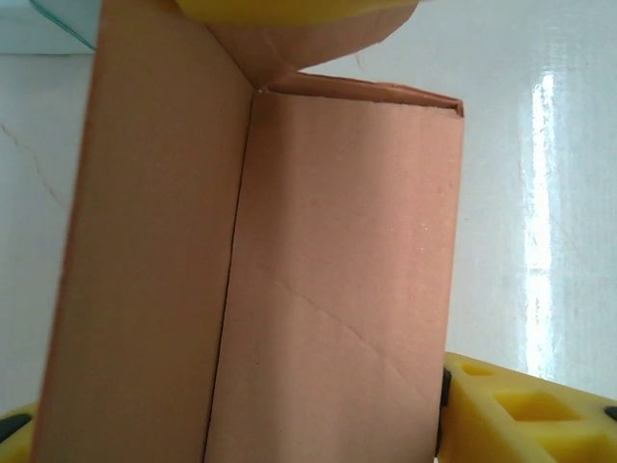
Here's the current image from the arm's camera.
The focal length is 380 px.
Seen from the camera, the point at (502, 258) lies at a depth of seventeen centimetres.
The distance from the camera to the point at (511, 393) is seven centimetres.
Comparing the point at (350, 346) with the point at (535, 183), the object at greater depth is the point at (535, 183).
